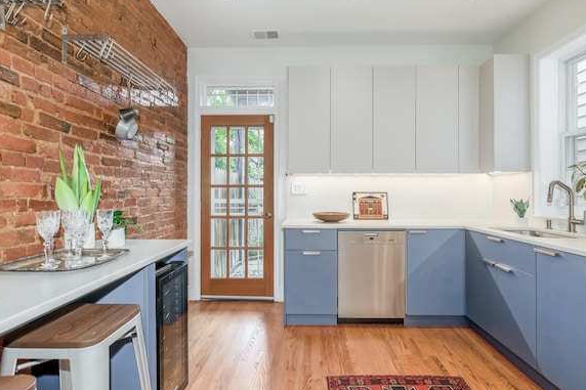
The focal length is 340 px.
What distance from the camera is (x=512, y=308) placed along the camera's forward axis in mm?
2294

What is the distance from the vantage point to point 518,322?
2.22 meters

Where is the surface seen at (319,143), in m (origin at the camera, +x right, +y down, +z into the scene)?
(0.26, -0.51, 3.36)

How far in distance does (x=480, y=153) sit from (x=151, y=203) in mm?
3094

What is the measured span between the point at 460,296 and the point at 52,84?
333 cm

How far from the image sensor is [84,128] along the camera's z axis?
2090mm

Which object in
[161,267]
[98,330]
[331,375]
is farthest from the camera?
[331,375]

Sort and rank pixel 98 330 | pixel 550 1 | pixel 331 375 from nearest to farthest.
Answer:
pixel 98 330 → pixel 331 375 → pixel 550 1

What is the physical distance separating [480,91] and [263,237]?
8.74 ft

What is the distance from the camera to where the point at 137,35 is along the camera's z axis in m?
2.71

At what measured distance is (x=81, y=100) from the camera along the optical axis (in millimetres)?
2056

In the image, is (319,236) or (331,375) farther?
(319,236)

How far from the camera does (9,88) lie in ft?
5.15

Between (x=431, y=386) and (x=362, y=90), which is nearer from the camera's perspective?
(x=431, y=386)

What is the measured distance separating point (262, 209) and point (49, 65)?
2.32 metres

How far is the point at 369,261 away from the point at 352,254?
16cm

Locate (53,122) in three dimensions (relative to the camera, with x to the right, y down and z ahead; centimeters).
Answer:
(-126, -38, 184)

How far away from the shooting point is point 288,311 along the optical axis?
3074 millimetres

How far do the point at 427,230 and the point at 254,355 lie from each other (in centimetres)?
179

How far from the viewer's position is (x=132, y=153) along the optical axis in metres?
2.65

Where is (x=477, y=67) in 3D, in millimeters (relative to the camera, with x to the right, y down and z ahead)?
(1824, -1260, 3290)

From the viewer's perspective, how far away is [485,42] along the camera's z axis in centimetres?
355

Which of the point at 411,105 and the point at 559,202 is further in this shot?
the point at 411,105
